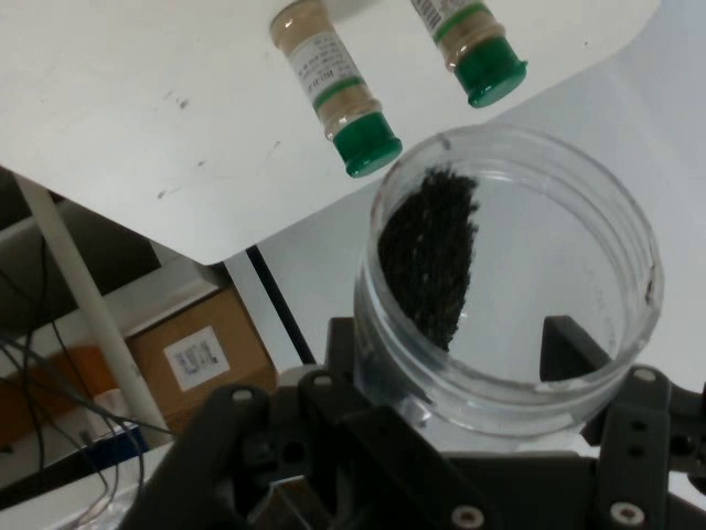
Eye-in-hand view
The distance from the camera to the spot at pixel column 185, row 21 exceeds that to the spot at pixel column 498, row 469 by 9.4 in.
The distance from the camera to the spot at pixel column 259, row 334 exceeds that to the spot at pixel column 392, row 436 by 41.0 in.
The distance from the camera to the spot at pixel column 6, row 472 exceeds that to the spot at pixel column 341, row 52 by 32.9 in.
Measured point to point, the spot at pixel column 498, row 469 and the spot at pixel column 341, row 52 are 12.4 in apart.
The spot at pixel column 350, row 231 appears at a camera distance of 44.0 in.
